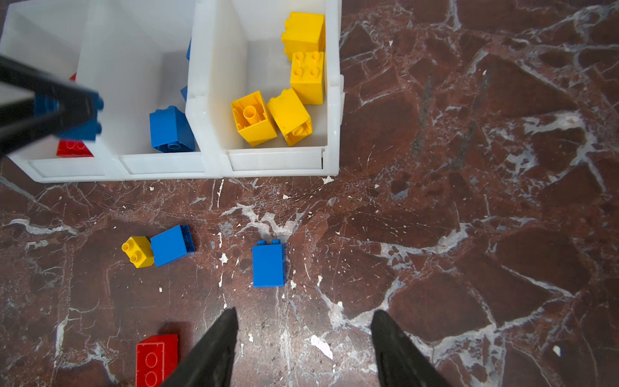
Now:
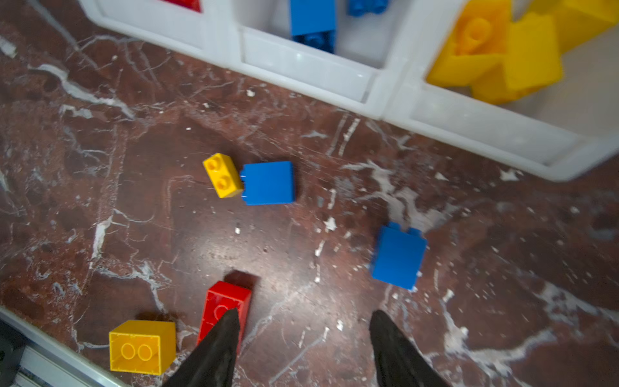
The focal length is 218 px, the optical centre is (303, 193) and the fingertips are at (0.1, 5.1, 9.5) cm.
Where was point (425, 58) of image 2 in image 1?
[213, 140]
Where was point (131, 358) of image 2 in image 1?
out of view
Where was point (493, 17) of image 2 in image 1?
[254, 103]
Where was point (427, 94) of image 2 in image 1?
[232, 155]
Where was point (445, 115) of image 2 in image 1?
[250, 163]
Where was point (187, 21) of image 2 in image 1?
[88, 163]
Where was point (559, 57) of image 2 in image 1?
[304, 107]
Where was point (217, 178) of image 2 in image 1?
[132, 254]
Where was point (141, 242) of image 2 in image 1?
[91, 327]
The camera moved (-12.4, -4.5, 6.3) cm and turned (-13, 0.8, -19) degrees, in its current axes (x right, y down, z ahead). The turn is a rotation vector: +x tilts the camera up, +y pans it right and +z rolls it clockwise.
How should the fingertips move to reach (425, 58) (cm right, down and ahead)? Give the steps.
Match in image 1: (213, 140)
Lens distortion: small
Without the rotation = (213, 140) rotated by (13, -0.8, 19) degrees = (233, 53)
Shift in x = 233 - 425 = -192 px
Pixels from centre = 233 - 303 = -70 px
Depth = (focal length * move right - pixels from centre * move ahead) / shift = (218 * (-12.4) - (-70) * 6.3) / (-192) = (-2703.2 - (-441)) / (-192) = -2262.2 / (-192) = 11.8 cm
Right of the camera: about 6.7 cm
Down from the camera: about -6.8 cm
From the fingertips = (right, down, depth) - fingertips = (6.7, -6.8, 11.8) - (0.1, 5.1, 9.5) = (6.6, -11.9, 2.3) cm
Between the fingers? no
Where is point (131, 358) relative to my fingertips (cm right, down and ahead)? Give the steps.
Match in image 1: out of view, so can't triangulate
Depth by eye: about 18.7 cm
Right of the camera: about -14.7 cm
Down from the camera: about 13.2 cm
From the fingertips = (right, down, depth) - fingertips = (-14.7, 13.2, 18.7) - (0.1, 5.1, 9.5) = (-14.8, 8.1, 9.2) cm
Between the fingers? no
